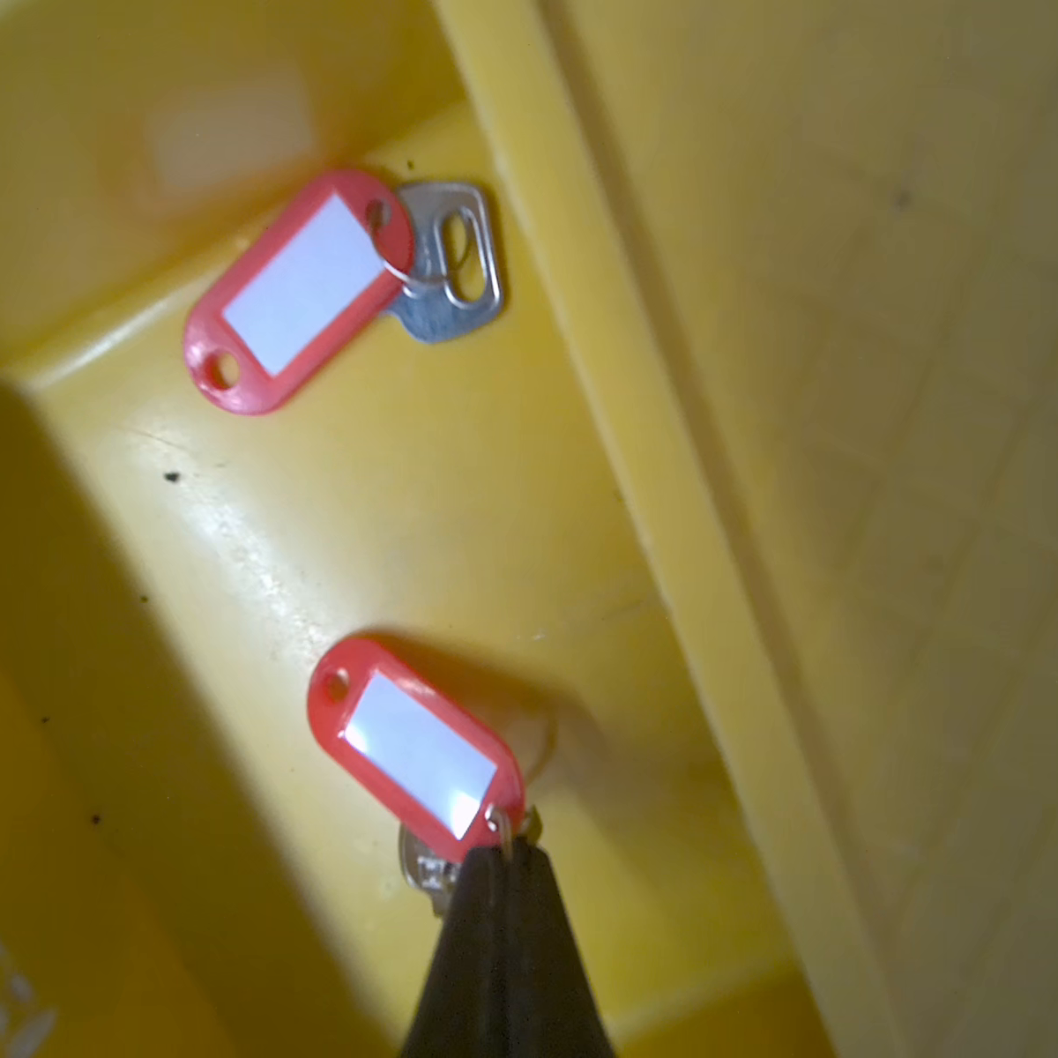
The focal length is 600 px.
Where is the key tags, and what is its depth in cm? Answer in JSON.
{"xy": [307, 293], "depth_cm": 10.7}
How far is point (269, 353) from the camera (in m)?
0.109
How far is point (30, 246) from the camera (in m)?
0.084
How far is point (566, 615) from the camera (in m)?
0.119
